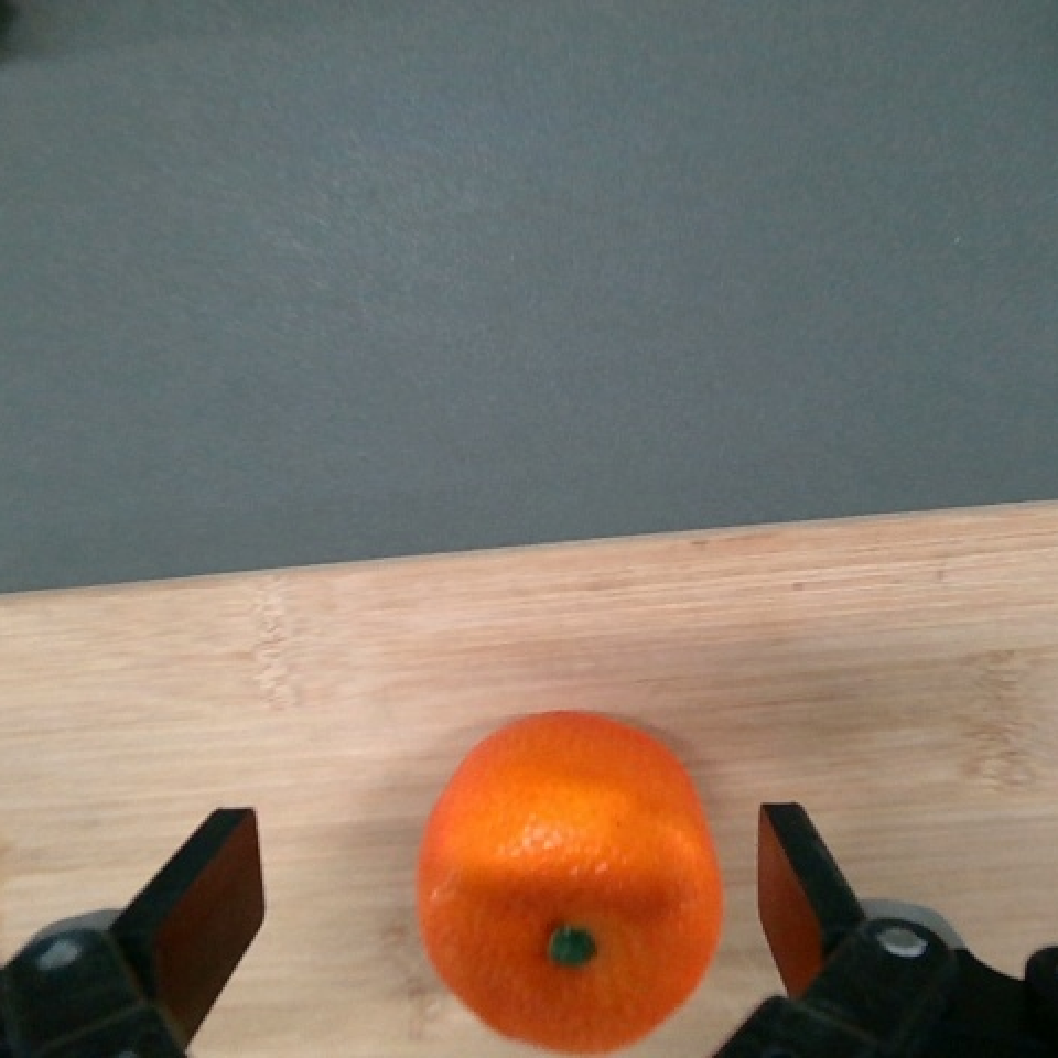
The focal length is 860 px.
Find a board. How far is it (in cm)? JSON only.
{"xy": [979, 688], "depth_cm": 21.5}
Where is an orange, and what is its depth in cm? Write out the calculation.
Location: (567, 860)
Opposite edges: (417, 881), (719, 881)
Span in pixels = 719 - 417 = 302 px
True span ≈ 6.4 cm
Depth = focal length * true span / span in pixels = 860 * 6.4 / 302 = 18.2 cm
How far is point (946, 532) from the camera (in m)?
0.212
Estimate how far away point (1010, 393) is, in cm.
22.3
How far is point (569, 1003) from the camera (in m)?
0.169
